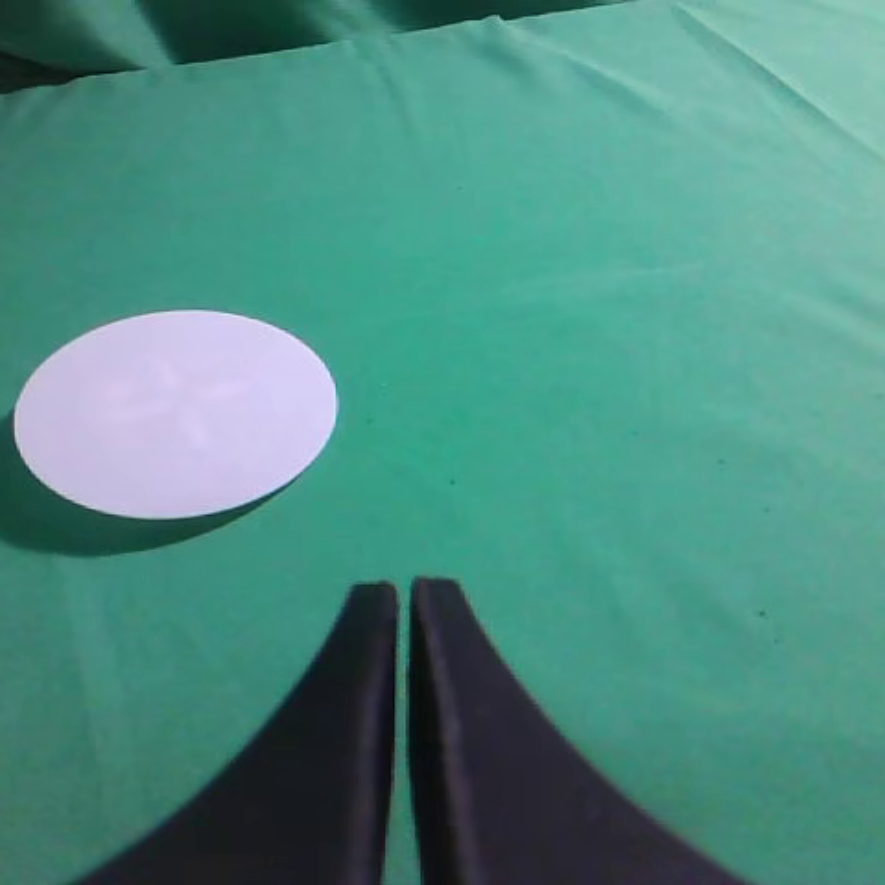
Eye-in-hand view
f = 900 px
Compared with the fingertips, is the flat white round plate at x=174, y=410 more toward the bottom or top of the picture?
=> top
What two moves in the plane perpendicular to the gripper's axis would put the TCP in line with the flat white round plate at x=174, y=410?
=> left by 86 millimetres, down by 50 millimetres
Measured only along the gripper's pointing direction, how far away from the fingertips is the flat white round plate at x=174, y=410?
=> 218 millimetres
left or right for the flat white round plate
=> left
